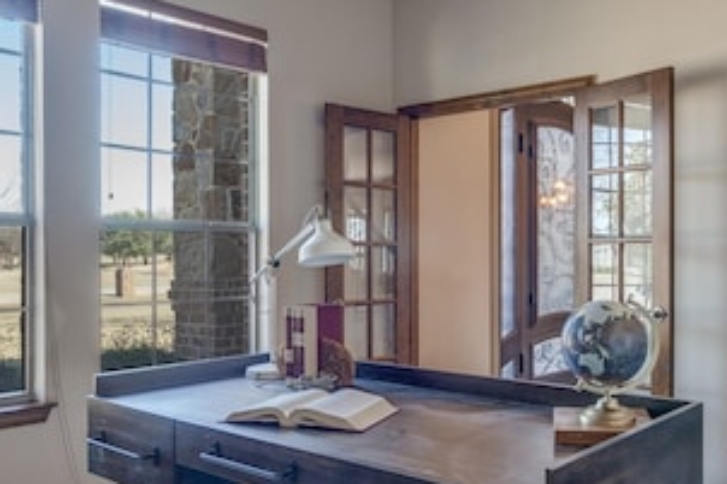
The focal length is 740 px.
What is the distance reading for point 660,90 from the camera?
125 inches

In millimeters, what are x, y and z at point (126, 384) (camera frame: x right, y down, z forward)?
(-687, 426, 2323)

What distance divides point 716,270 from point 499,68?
1.67 m

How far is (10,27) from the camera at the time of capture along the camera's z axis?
3342mm

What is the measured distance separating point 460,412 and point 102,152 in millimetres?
2309

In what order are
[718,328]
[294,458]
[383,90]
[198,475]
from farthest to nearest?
1. [383,90]
2. [718,328]
3. [198,475]
4. [294,458]

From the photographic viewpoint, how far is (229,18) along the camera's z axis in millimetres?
3906

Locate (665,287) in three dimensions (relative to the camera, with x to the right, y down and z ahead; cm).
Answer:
(138, 21, 317)

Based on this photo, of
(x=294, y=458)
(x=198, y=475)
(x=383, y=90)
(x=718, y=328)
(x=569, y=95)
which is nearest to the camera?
(x=294, y=458)

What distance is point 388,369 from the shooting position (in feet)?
7.86

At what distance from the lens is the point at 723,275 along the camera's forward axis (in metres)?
3.15

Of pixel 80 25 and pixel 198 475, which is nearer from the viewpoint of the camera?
pixel 198 475

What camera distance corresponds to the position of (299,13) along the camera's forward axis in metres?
4.21

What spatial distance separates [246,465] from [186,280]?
2192 mm

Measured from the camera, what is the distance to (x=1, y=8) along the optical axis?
3248 millimetres

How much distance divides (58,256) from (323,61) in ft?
5.95

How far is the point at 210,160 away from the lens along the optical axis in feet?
13.0

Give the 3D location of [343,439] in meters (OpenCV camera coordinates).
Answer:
(-0.04, 0.45, 1.70)

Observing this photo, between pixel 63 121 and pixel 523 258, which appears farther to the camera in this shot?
pixel 523 258

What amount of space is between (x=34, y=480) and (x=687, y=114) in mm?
3273

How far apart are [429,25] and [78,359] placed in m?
2.67

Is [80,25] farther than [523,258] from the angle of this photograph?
No

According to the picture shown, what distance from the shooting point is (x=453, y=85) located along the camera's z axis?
4346 mm
